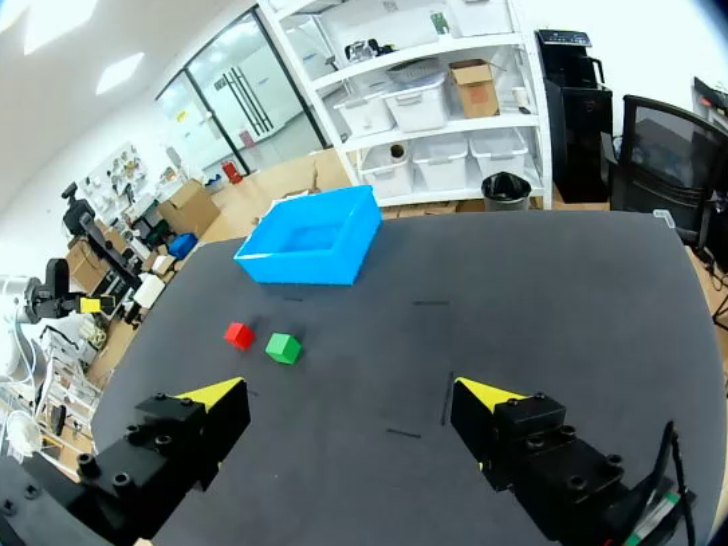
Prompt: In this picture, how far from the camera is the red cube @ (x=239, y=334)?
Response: The camera is 397 millimetres from the red cube @ (x=239, y=334).

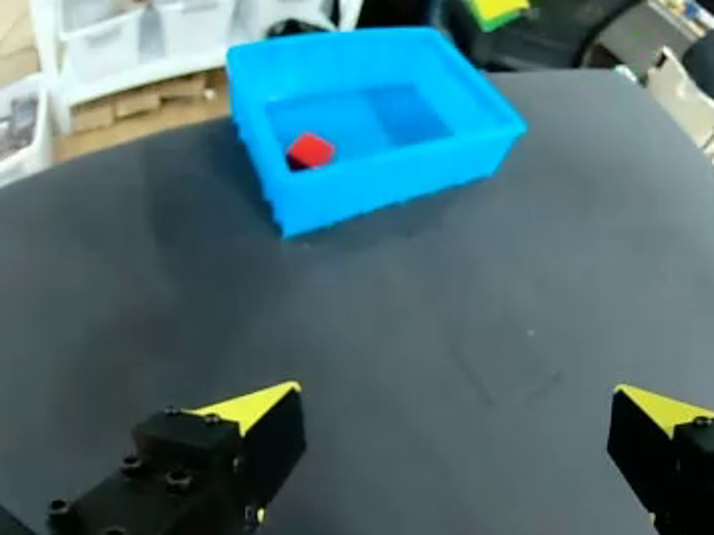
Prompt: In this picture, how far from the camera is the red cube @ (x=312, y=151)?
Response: The camera is 331 millimetres from the red cube @ (x=312, y=151).

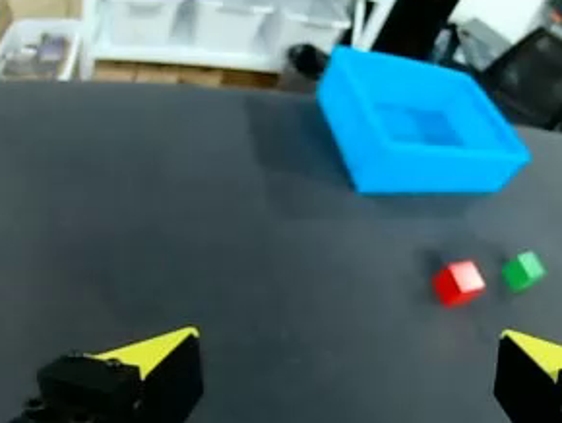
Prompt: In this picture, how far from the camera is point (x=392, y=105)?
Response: The camera is 525 millimetres from point (x=392, y=105).

